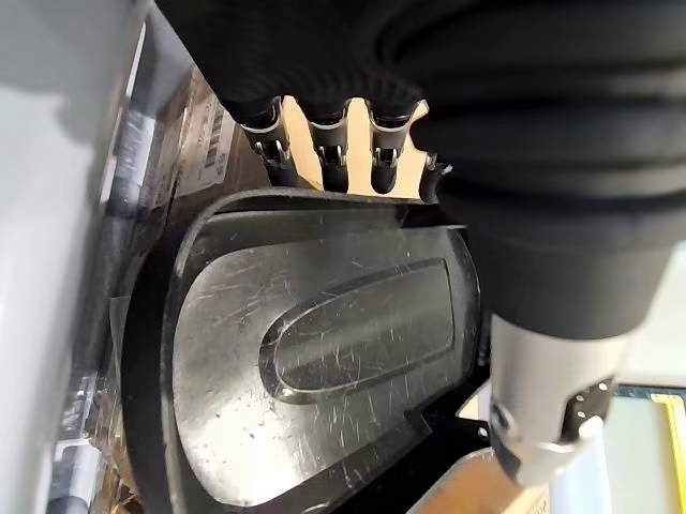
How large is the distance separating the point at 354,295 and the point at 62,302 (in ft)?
0.44

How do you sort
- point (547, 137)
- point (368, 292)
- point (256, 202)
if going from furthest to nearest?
point (368, 292), point (256, 202), point (547, 137)

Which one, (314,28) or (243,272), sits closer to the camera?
(314,28)

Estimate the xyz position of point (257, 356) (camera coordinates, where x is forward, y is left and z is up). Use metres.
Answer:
(0.134, 0.037, -0.031)

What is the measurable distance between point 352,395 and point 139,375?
0.11 m

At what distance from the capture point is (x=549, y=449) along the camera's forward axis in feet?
0.25

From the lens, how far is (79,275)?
160mm

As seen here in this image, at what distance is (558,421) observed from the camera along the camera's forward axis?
7.2cm

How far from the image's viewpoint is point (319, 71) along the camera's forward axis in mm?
76

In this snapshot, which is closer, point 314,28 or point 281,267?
point 314,28

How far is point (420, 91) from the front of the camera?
0.06 metres

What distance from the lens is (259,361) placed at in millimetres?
134

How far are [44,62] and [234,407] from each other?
15.9 centimetres

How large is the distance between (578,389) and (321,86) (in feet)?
0.29

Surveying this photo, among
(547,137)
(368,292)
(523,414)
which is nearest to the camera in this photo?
(547,137)

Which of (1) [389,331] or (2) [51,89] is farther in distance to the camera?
(1) [389,331]

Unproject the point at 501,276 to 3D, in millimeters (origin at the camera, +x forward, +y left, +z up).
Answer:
(64, -28, 0)

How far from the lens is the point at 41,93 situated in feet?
0.44

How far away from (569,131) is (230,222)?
111 millimetres

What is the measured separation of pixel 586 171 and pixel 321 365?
132 millimetres

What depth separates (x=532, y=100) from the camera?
49 mm

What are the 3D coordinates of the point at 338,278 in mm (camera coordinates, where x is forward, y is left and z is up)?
(170, 6, -1)

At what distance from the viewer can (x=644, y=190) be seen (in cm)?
4.9
